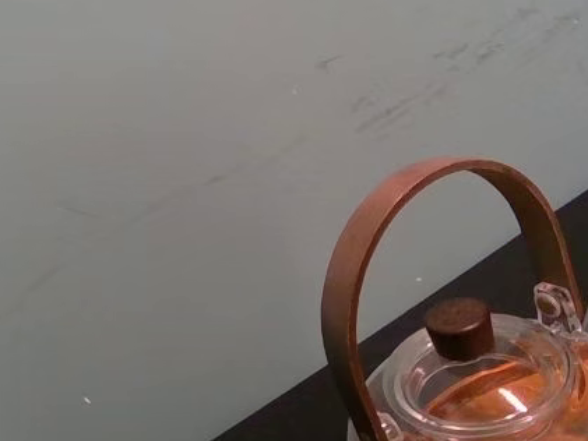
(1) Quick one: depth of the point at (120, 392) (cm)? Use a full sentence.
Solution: The depth of the point at (120, 392) is 41.3 cm.
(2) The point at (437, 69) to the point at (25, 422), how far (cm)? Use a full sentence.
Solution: The straight-line distance between the point at (437, 69) and the point at (25, 422) is 41.2 cm.
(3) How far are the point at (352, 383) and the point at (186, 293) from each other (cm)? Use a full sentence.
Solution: The point at (186, 293) lies at a distance from the point at (352, 383) of about 22.7 cm.
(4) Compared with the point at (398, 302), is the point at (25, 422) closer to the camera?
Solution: yes
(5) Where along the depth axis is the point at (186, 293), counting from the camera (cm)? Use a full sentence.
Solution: Looking through the camera, the point at (186, 293) is about 41.2 cm away.
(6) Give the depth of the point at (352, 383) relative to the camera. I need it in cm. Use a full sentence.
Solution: The range from the camera to the point at (352, 383) is 20.9 cm.
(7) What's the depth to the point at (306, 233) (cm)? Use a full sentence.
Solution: The point at (306, 233) has a depth from the camera of 43.3 cm.
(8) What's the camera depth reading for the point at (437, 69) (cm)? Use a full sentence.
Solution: The z-distance from the camera to the point at (437, 69) is 44.7 cm.
